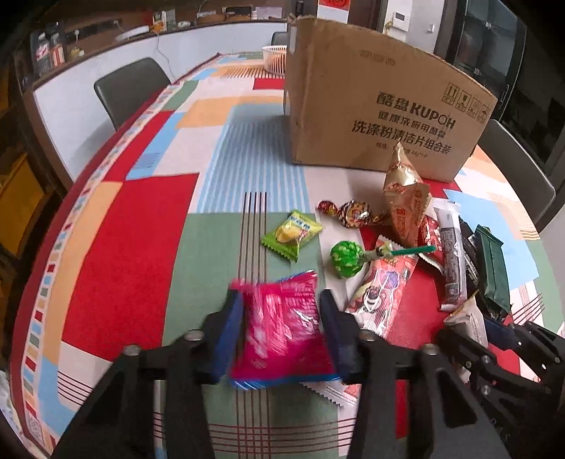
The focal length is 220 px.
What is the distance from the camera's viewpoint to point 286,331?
0.106m

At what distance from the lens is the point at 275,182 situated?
0.665ft

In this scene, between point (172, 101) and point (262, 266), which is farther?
point (172, 101)

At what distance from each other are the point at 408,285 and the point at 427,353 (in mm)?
98

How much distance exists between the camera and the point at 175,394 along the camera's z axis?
46mm

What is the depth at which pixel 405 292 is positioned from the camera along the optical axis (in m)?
0.145

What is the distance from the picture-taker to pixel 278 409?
3.91 inches

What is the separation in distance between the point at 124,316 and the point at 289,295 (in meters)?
0.121

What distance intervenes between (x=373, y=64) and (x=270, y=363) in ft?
0.723

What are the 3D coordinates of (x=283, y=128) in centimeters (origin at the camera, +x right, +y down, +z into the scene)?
(0.4, -15.0, 26.6)

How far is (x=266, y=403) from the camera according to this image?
0.332 feet

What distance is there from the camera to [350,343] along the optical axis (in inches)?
2.94

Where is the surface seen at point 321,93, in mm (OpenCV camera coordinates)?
(34, -121, 147)

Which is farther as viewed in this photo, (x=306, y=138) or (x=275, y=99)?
(x=275, y=99)

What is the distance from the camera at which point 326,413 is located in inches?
3.85

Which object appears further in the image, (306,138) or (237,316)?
(306,138)
